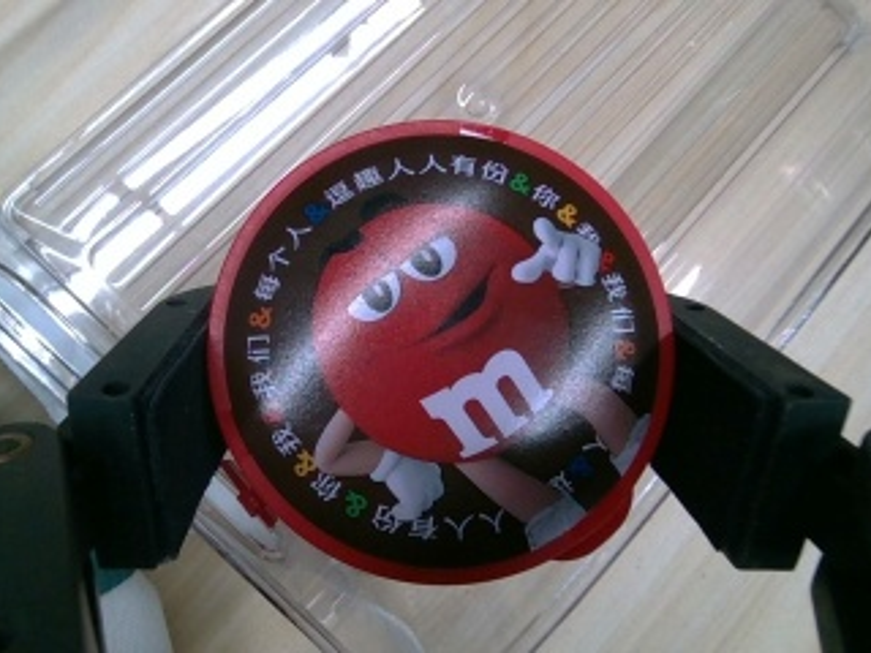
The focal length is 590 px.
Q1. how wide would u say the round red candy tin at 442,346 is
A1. 5.8cm.

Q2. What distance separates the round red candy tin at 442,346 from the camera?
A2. 7.0cm.

